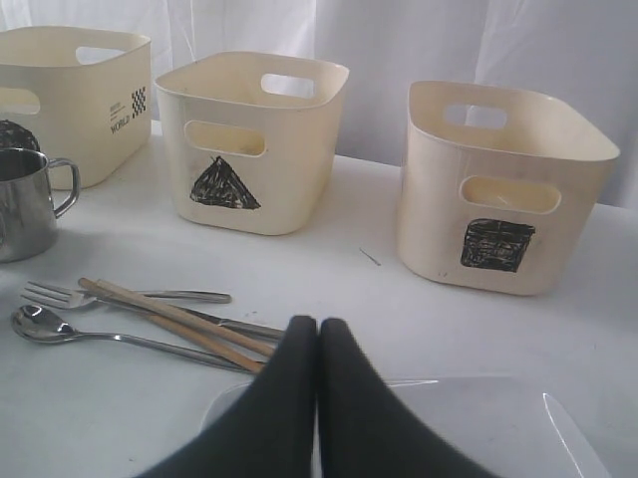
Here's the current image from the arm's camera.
Question: What is the forward (approach-axis) distance from the jaw tips to the large white plate at (479, 428)?
Answer: About 15.5cm.

Question: Checking alignment with the large white plate at (479, 428): does the arm go left or right?
Answer: Right, judging by the image.

Question: I'm the arm. In my wrist camera, how far is the large white plate at (479, 428) above or below where I'm pointing?
Answer: 17.3cm down relative to the gripper axis.

